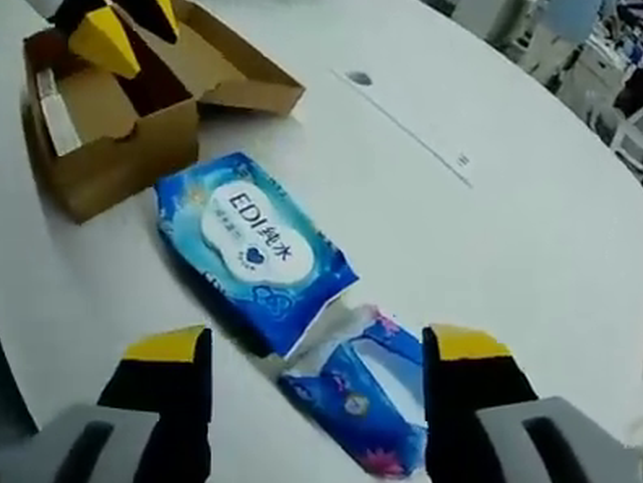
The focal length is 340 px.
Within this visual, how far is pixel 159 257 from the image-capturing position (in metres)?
0.296

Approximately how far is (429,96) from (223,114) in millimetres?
353

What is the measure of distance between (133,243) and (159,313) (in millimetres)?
75

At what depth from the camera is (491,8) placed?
217.6 centimetres

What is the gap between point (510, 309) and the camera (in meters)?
0.354

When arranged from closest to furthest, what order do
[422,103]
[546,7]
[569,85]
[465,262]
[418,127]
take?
[465,262] < [418,127] < [422,103] < [546,7] < [569,85]

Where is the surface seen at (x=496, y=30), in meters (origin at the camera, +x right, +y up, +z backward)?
(1.604, 1.817, -2.351)

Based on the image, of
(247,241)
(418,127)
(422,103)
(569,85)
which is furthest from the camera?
(569,85)

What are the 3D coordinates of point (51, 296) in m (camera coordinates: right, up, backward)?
(-0.248, -0.065, -0.244)

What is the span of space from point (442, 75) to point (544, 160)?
26.4 cm

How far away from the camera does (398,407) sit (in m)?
0.221

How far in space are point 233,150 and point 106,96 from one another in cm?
20.9

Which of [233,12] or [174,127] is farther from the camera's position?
[233,12]

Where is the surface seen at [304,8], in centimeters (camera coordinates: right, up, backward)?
(-3.7, 50.2, -62.2)

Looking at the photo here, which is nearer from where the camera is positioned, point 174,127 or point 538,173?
point 174,127

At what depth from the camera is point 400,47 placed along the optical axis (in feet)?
2.013

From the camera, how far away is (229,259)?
10.49 inches

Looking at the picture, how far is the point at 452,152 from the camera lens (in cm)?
47.0

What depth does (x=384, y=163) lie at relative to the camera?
1.388 feet

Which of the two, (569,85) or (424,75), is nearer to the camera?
(424,75)

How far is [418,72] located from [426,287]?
435 millimetres

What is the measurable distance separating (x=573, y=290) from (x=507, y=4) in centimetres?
296.5

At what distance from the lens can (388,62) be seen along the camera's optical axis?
1.862ft
